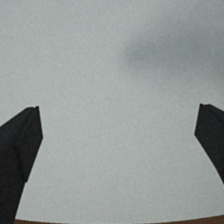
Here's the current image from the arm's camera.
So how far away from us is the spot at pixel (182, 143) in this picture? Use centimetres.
Estimated at 18.3 centimetres.
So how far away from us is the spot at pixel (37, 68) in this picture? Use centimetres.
Estimated at 20.7 centimetres.
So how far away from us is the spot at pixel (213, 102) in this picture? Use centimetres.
Estimated at 17.2 centimetres.
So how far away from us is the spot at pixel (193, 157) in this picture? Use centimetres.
Estimated at 18.2 centimetres.
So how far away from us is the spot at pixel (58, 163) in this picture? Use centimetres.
Estimated at 21.5 centimetres.
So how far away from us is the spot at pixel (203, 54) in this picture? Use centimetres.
Estimated at 16.9 centimetres.
